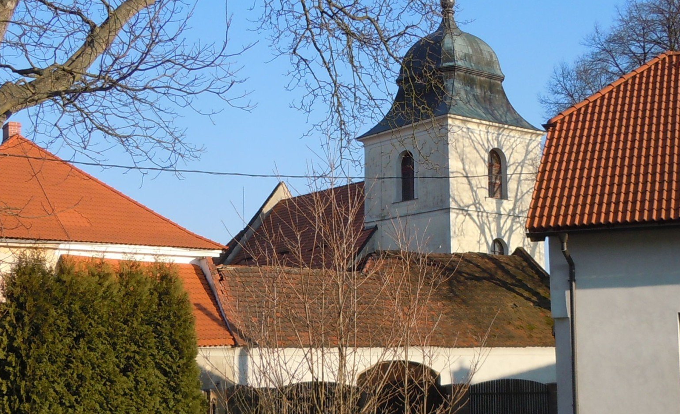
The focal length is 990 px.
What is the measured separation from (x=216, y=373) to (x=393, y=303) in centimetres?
1576

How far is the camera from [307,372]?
9618 mm

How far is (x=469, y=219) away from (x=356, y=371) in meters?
31.5

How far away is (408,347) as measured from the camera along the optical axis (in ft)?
20.9

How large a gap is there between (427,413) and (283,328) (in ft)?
24.2

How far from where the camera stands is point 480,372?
1006 inches

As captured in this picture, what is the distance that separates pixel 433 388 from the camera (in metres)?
21.1

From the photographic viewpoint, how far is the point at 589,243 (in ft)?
53.7

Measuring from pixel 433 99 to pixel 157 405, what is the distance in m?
15.3

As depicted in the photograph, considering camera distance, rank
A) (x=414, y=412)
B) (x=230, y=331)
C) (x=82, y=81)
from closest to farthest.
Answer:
(x=414, y=412), (x=82, y=81), (x=230, y=331)

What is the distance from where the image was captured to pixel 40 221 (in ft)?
84.7

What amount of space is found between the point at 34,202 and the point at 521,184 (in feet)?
66.8

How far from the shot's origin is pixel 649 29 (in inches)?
1208

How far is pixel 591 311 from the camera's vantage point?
16.2 metres

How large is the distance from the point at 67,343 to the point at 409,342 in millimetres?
10886

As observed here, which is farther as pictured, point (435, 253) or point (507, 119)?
point (507, 119)

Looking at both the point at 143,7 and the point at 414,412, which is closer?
the point at 414,412

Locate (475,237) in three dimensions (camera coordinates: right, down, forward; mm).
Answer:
(5145, 1149, 37452)

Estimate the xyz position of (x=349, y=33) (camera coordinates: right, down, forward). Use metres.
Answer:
(0.12, -2.05, 11.68)

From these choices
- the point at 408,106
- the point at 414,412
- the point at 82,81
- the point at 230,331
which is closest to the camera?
the point at 414,412

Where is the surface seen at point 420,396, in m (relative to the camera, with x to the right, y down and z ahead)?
(0.59, 1.40, 7.30)

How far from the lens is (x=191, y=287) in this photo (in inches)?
942

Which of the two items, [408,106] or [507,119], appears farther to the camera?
[507,119]
